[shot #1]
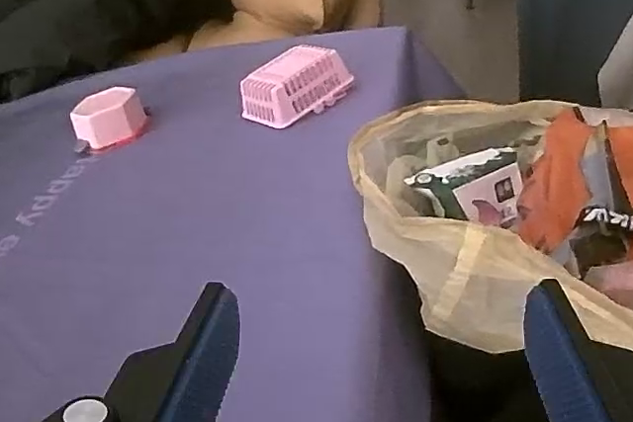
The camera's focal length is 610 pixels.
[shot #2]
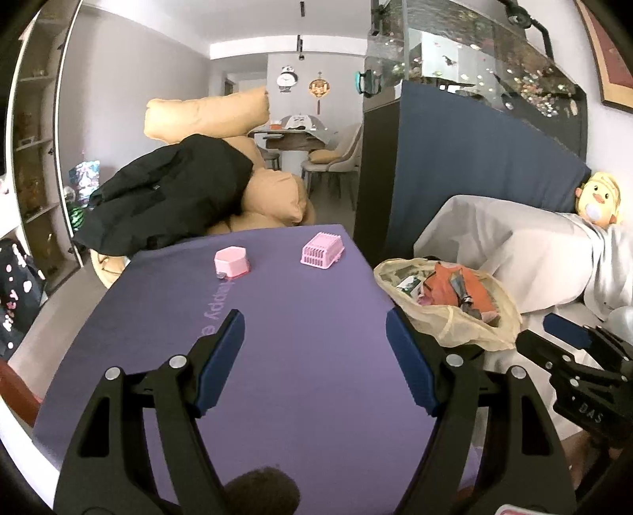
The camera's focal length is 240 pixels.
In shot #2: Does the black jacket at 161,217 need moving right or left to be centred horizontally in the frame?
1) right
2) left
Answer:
1
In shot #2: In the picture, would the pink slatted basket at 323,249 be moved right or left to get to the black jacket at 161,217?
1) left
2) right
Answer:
1
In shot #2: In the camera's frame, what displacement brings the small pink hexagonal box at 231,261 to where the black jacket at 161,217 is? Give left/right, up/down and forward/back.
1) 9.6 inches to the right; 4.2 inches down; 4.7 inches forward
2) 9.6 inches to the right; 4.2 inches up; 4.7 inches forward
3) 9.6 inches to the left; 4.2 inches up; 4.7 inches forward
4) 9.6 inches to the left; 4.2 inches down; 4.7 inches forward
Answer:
3
